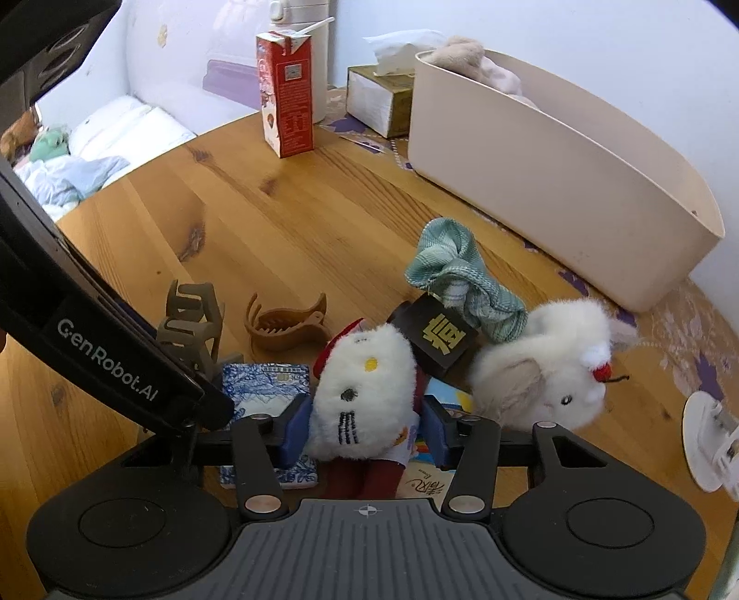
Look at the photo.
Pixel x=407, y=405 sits 0.124 m from the camera.
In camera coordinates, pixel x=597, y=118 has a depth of 0.270 m.
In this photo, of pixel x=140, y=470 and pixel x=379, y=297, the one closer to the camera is pixel x=140, y=470.
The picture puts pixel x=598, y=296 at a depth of 0.246 m.
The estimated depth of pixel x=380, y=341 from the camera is 0.133 m.
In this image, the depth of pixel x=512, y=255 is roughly 0.263 m.
